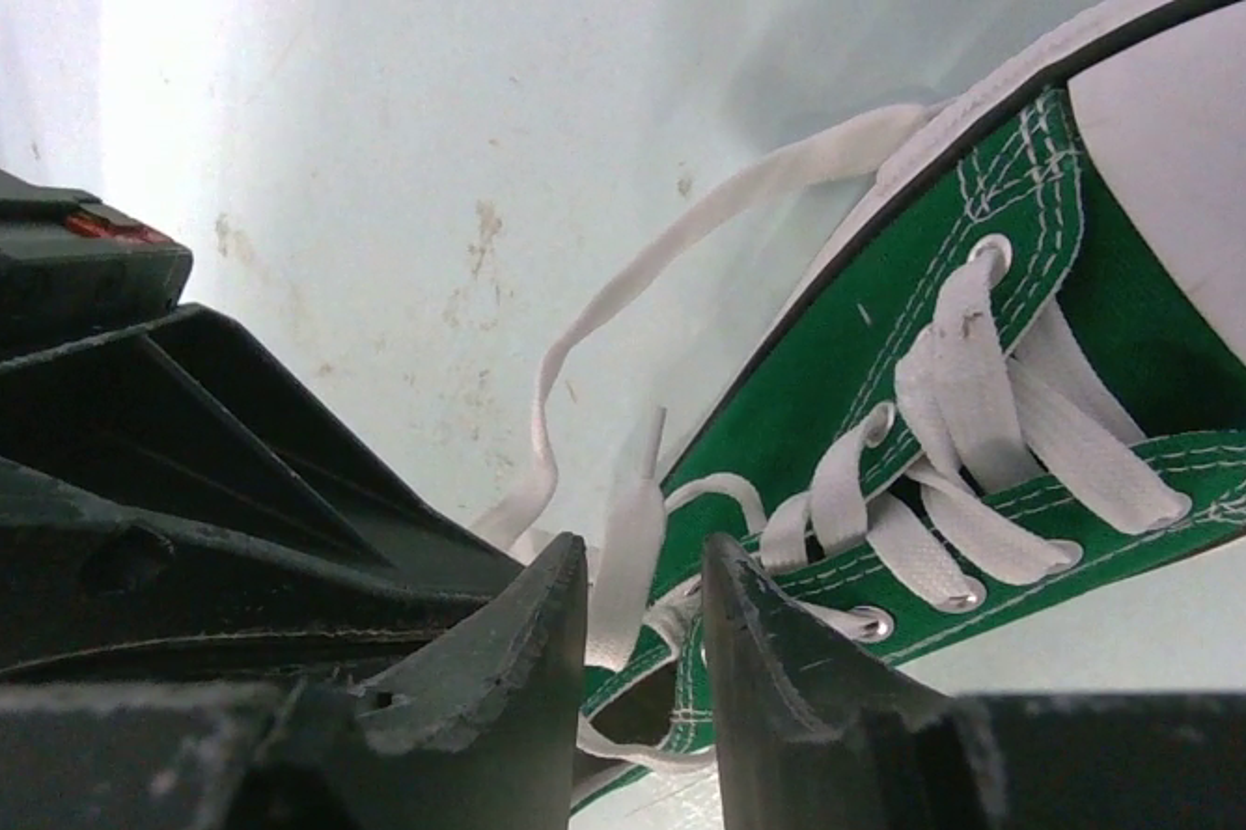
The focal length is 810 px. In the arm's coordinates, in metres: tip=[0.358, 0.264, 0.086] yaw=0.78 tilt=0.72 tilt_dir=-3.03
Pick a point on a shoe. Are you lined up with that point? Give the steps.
Shoe: pixel (1084, 373)
Where the gripper would land if lowered vertically: (722, 479)
Offset right in the image ≈ 0.063 m
Offset up in the image ≈ 0.036 m
Image right, in the arm's axes = (cos(yaw), sin(yaw)) = (cos(0.78), sin(0.78)) = (0.711, 0.703)
Image up, in the arm's axes = (-sin(yaw), cos(yaw)) = (-0.703, 0.711)
Move = offset right × image right + offset up × image up = 0.063 × (0.711, 0.703) + 0.036 × (-0.703, 0.711) = (0.019, 0.070) m
New position = tip + move = (0.358, 0.264) + (0.019, 0.070) = (0.377, 0.334) m
Length of the move = √(0.019² + 0.070²) = 0.073 m
Lined up (within 0.02 m)? 0.073 ≥ 0.02, so no
